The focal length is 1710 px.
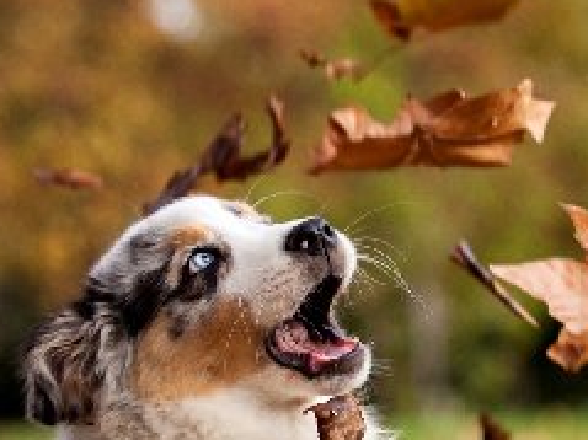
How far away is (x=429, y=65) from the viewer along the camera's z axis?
20816 mm

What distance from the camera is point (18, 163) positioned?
57.5 feet

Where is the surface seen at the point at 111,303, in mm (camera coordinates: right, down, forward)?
(-428, 197, 4027)

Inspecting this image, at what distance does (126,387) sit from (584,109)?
1876 centimetres

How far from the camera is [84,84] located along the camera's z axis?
55.8ft

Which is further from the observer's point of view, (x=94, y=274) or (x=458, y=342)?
(x=458, y=342)

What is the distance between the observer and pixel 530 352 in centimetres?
2882

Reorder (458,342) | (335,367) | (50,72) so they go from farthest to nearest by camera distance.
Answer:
(458,342), (50,72), (335,367)

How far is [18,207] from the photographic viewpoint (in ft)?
58.4

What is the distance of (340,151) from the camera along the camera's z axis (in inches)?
151

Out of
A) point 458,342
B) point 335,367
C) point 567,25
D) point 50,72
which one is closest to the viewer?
point 335,367

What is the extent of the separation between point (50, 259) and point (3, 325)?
309 inches

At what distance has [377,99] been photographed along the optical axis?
1817 cm

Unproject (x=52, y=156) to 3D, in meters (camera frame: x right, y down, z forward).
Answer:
(-2.40, -0.64, 17.08)

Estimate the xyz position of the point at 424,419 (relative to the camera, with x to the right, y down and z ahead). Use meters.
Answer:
(0.94, 1.43, 12.22)

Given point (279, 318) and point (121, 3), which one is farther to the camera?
point (121, 3)

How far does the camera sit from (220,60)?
59.8ft

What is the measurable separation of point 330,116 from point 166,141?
13.7 metres

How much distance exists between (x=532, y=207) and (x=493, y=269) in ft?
61.7

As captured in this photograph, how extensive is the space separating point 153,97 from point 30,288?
480 cm

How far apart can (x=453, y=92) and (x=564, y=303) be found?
1.97 feet

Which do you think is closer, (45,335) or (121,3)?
(45,335)

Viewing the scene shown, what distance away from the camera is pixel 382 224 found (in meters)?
21.8
